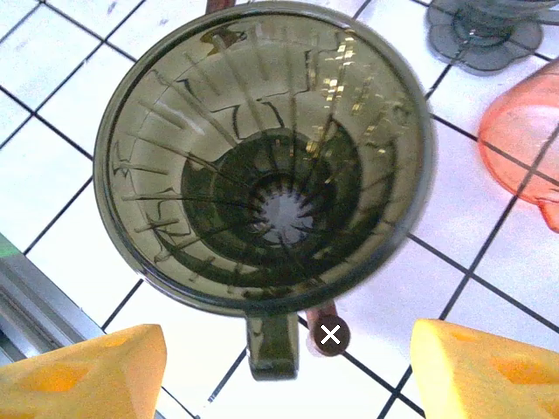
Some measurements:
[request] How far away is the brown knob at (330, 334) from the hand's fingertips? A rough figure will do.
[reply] 3 inches.
